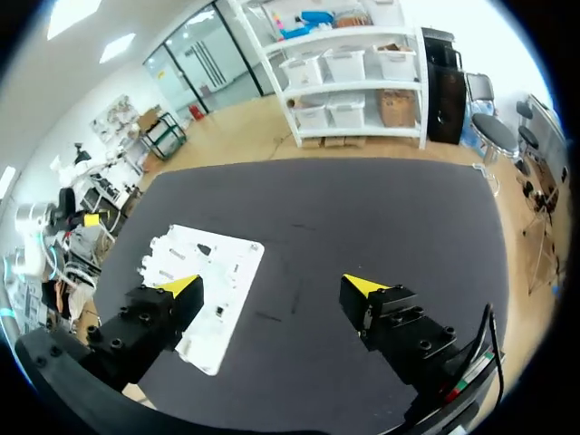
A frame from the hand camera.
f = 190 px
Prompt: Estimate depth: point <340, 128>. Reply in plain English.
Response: Point <340, 128> is at a depth of 135.3 centimeters.

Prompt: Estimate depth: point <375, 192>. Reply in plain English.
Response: Point <375, 192> is at a depth of 31.6 centimeters.

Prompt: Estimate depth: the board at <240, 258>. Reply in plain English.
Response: The board at <240, 258> is at a depth of 30.5 centimeters.

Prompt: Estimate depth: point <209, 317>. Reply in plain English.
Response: Point <209, 317> is at a depth of 28.1 centimeters.

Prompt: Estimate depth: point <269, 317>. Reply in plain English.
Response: Point <269, 317> is at a depth of 25.9 centimeters.

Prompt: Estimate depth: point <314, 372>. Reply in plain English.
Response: Point <314, 372> is at a depth of 18.8 centimeters.

